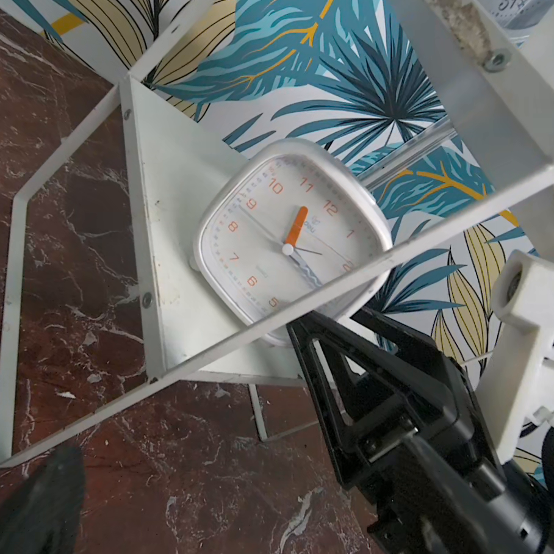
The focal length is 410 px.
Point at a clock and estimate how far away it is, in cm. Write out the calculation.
Location: (294, 224)
Edges: (198, 269), (358, 181)
Size in pixels = √((358 − 198)² + (269 − 181)²) = 183 px
True size ≈ 9.6 cm
Depth = focal length × true size / size in pixels = 410 × 9.6 / 183 = 21.5 cm
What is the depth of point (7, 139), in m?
0.392
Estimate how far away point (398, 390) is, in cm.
19.2
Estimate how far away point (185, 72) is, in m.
0.646
